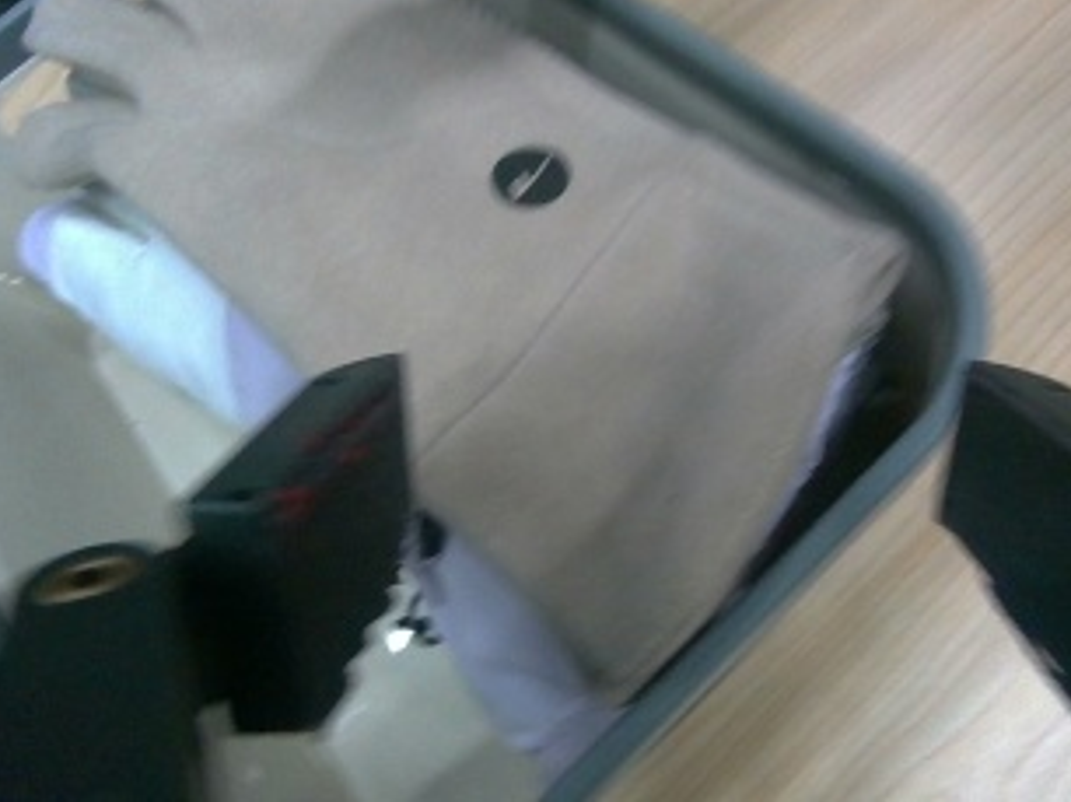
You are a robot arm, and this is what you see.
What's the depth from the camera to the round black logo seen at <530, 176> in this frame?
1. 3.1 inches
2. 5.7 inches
2
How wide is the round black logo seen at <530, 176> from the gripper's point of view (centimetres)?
1.4 centimetres
